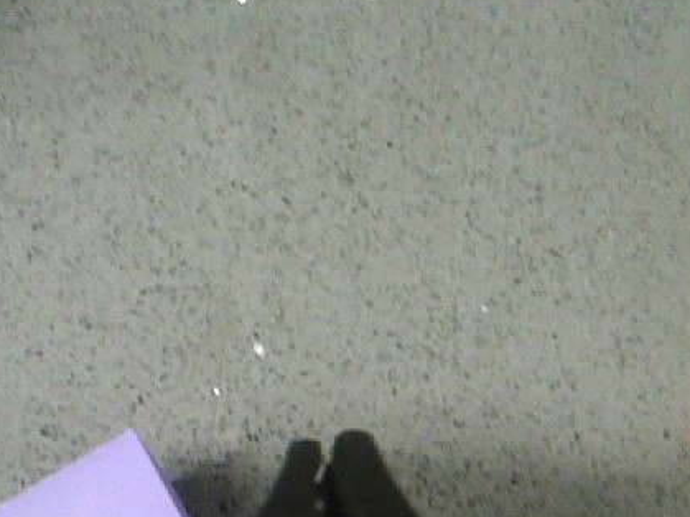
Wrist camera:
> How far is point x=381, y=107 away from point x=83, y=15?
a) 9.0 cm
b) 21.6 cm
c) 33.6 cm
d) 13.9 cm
d
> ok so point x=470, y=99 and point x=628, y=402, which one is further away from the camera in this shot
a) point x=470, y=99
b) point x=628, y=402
a
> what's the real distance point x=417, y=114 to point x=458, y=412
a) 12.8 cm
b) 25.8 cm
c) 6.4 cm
a
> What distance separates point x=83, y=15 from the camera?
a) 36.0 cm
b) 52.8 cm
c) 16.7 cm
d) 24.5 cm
a
